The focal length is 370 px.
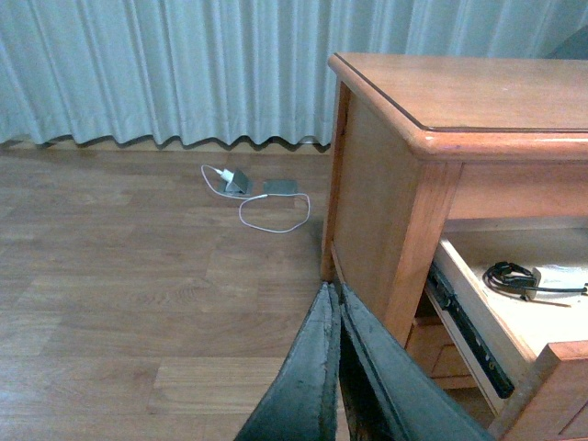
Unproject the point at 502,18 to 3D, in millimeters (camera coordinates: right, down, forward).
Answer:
(776, -770, 1351)

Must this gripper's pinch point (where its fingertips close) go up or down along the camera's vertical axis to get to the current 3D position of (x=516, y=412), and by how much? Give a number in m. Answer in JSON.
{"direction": "down", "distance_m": 0.117}

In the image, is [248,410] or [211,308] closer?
[248,410]

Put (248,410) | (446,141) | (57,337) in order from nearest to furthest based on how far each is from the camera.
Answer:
(446,141), (248,410), (57,337)

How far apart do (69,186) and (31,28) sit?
594 millimetres

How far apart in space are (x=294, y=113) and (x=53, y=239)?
1016 millimetres

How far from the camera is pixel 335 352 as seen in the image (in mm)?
74

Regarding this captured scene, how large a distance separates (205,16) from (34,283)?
1067mm

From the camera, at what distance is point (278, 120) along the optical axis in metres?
1.596

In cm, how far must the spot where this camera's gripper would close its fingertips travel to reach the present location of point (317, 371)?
3.4

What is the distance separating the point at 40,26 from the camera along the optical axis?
4.306 ft

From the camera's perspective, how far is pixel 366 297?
1.806ft

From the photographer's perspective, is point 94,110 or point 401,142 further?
point 94,110

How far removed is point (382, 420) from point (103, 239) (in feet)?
3.782

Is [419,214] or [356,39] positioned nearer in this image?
[419,214]

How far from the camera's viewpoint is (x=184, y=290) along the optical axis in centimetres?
89.4

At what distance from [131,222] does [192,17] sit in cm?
78.9

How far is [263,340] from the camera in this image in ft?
2.536

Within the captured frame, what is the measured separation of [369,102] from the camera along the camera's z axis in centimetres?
41.0

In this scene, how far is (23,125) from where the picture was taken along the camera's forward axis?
1529 mm

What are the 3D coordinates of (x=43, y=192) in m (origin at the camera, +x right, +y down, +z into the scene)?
(-0.885, -0.118, 1.286)

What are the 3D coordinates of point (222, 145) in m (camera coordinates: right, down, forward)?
(-0.329, -0.373, 1.704)

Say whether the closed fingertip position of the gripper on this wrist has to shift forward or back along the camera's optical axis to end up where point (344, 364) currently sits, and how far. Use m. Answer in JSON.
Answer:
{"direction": "back", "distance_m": 0.020}

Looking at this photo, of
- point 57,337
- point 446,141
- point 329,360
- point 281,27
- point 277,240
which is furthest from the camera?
point 281,27

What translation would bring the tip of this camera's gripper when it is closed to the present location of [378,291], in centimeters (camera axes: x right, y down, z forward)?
(9.5, 5.9, 34.5)

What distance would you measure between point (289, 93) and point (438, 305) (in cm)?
131.7

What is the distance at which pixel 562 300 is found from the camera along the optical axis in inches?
16.48
